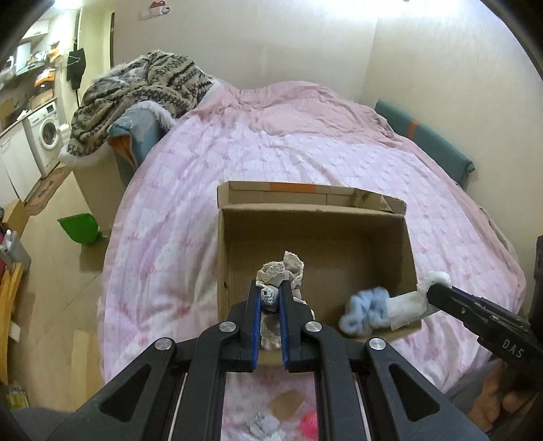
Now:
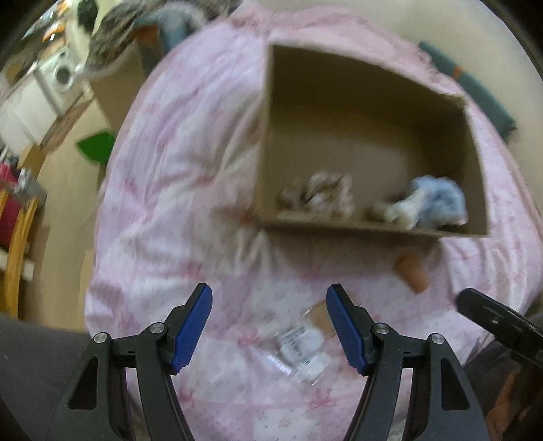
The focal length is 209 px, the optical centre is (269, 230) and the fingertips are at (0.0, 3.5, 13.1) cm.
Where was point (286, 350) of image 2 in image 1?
[254, 430]
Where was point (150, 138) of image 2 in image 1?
[134, 266]
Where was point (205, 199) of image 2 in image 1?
[186, 327]
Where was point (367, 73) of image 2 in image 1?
[306, 216]
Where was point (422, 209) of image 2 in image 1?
[358, 320]
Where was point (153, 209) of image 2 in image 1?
[147, 333]
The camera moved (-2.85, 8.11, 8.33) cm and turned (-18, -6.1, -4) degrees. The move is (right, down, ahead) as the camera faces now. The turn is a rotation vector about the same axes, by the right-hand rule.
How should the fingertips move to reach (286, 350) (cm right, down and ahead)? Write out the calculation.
Match in image 1: (254, 430)
Lens distortion: too large to triangulate
Estimated depth ≈ 17.0 cm
Right of the camera ≈ 1.6 cm
Down from the camera ≈ 11.1 cm
Offset = (right, down, depth) - fingertips = (1.6, 11.1, 17.0) - (0.0, 3.5, 13.1) = (1.6, 7.6, 3.9) cm
Between the fingers? no
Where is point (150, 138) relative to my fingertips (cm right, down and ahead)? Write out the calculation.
Match in image 1: (134, 266)
Lens distortion: too large to triangulate
Estimated depth ≈ 24.5 cm
Right of the camera ≈ -17.1 cm
Down from the camera ≈ -13.3 cm
Offset = (right, down, depth) - fingertips = (-17.1, -13.3, 24.5) - (0.0, 3.5, 13.1) = (-17.1, -16.8, 11.4) cm
Between the fingers? no
